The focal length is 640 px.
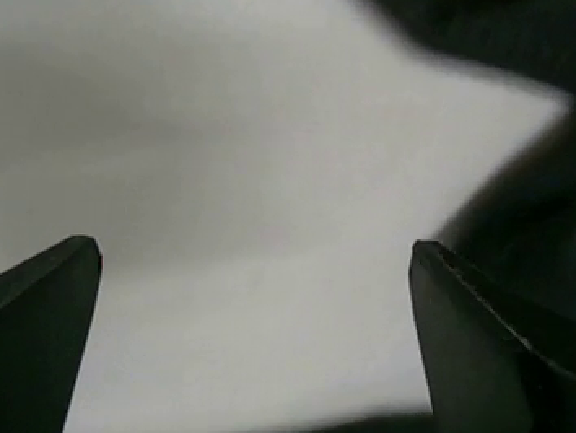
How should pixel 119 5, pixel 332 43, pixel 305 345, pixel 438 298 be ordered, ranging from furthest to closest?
pixel 305 345
pixel 332 43
pixel 119 5
pixel 438 298

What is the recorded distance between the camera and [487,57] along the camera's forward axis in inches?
10.32

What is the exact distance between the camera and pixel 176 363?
0.299 meters

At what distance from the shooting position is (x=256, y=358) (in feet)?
1.036

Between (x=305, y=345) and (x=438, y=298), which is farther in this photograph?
(x=305, y=345)

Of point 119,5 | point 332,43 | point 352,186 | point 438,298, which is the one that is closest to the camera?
point 438,298

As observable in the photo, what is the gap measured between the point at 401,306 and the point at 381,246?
0.045 meters

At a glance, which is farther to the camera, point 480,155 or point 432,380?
point 480,155

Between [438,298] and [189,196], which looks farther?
[189,196]

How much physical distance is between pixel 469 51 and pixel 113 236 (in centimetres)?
16.1

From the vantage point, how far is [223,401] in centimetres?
32.5

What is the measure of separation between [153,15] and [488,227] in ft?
0.643

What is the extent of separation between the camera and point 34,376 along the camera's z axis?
0.114 metres

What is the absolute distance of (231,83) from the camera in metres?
0.232

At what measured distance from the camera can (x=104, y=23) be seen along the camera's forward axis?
205 mm

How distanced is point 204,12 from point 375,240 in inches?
5.40

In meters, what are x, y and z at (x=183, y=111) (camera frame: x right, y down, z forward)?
(-0.038, -0.038, 0.232)

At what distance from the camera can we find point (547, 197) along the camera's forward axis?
0.315 meters

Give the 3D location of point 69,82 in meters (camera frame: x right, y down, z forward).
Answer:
(-0.074, -0.045, 0.211)

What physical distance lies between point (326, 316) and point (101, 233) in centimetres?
12.3

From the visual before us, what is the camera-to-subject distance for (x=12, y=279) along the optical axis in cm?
11.3

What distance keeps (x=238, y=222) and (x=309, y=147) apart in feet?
0.142

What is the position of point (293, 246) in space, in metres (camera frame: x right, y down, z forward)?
(0.002, 0.013, 0.286)
